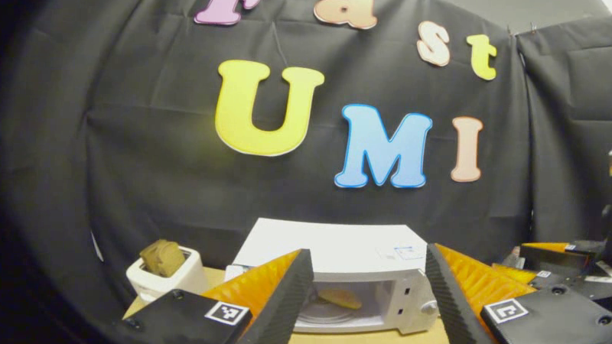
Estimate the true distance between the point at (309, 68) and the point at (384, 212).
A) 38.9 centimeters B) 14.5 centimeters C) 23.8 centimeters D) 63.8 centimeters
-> D) 63.8 centimeters
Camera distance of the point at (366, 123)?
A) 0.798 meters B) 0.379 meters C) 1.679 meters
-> A) 0.798 meters
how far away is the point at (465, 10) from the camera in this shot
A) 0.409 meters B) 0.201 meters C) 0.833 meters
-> C) 0.833 meters
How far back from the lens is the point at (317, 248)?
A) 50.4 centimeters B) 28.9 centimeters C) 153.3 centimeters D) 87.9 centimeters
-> A) 50.4 centimeters
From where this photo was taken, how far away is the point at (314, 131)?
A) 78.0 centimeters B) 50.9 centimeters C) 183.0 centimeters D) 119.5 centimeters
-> A) 78.0 centimeters
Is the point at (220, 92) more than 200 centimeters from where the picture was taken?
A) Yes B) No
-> B) No
